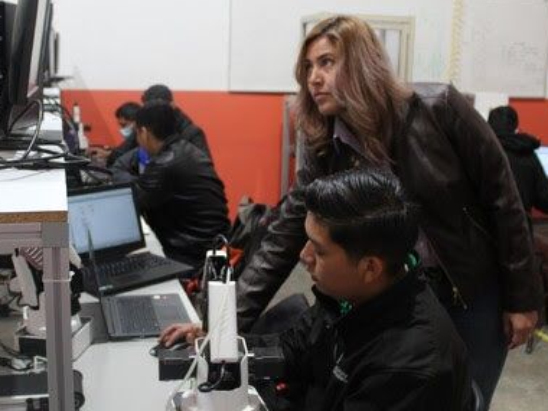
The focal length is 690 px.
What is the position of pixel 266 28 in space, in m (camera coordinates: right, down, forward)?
(-0.07, -1.42, 5.54)

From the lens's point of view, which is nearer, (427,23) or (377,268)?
(377,268)

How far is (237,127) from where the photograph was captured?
18.5 ft

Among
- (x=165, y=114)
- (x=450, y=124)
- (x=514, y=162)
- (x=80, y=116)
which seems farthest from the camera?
(x=80, y=116)

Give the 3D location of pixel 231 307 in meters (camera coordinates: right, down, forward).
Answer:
(-0.07, 0.16, 1.08)

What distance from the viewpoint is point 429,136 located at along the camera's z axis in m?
1.73

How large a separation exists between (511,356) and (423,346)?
8.35ft

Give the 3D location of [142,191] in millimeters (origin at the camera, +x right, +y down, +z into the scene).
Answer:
(-608, -67, 3122)

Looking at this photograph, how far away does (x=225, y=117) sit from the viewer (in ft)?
18.4

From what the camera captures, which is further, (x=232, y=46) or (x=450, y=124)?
(x=232, y=46)

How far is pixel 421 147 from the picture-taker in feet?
5.68

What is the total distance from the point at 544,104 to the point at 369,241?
223 inches

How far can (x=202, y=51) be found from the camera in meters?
5.46

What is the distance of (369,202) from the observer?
4.23ft

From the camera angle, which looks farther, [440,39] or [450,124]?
[440,39]

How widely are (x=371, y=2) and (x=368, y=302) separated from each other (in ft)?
16.0

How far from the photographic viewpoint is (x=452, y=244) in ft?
5.79

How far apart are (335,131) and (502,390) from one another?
195cm

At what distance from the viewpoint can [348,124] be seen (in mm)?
1763

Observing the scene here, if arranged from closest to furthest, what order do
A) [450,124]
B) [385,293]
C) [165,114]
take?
[385,293]
[450,124]
[165,114]

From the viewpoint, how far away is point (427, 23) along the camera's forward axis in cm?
591

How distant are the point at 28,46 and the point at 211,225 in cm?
171

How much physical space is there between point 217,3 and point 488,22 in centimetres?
237
